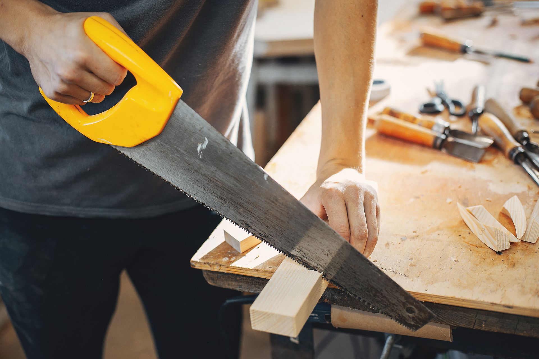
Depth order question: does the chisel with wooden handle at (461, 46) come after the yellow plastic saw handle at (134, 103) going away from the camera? Yep
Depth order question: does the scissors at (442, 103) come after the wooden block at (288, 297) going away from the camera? Yep
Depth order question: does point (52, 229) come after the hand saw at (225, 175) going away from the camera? Yep
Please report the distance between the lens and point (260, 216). Approx. 63.0 centimeters
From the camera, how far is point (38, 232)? Approx. 77.4 centimeters
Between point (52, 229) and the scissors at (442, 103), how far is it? Approx. 70.6 centimeters
